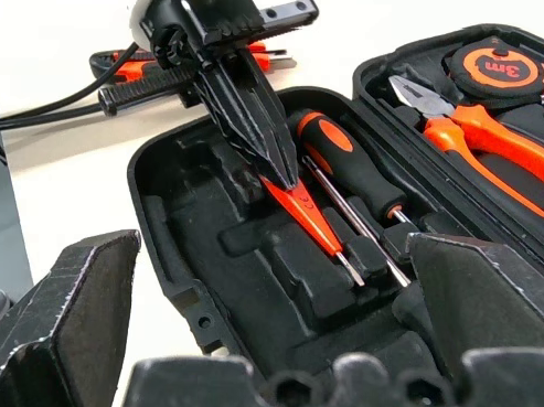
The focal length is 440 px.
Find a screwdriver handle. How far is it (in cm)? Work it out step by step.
Position in the image: (332, 148)
Edges: (336, 177), (363, 150)
Size in pixels = sqrt((363 - 336)^2 + (177 - 150)^2) = 38 px
True size: about 2.1 cm
Depth = focal length * true size / size in pixels = 440 * 2.1 / 38 = 24.3 cm
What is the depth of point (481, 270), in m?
0.074
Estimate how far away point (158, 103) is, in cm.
31.5
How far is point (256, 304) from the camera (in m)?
0.207
